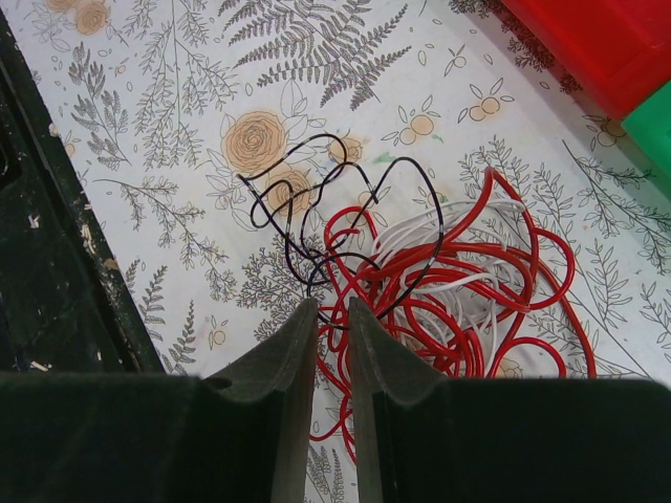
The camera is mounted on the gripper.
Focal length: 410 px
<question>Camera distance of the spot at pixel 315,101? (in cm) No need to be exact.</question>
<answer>24</answer>
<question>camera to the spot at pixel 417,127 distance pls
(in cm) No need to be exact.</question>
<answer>22</answer>
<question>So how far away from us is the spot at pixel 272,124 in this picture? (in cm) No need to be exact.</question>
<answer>25</answer>
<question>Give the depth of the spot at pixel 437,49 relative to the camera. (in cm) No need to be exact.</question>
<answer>23</answer>
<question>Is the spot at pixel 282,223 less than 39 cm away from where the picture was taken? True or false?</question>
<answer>True</answer>
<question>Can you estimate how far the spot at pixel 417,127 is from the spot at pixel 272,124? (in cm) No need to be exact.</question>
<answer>9</answer>
